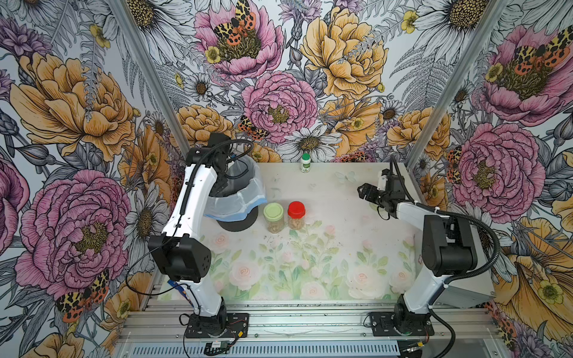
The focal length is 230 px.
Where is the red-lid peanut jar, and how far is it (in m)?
(296, 209), 0.928 m
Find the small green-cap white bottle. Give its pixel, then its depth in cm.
(306, 158), 113.3 cm
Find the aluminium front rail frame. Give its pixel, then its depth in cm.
(275, 332), 74.5 cm
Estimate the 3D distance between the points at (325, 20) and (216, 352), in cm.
116.4
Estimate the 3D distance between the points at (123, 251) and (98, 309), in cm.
16.9
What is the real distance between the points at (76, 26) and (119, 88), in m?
0.176
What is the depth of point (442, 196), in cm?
101.6
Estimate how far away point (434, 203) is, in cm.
106.2
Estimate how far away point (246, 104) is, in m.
1.003
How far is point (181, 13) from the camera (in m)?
0.753
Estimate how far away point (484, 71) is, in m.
0.794
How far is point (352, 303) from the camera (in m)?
0.821
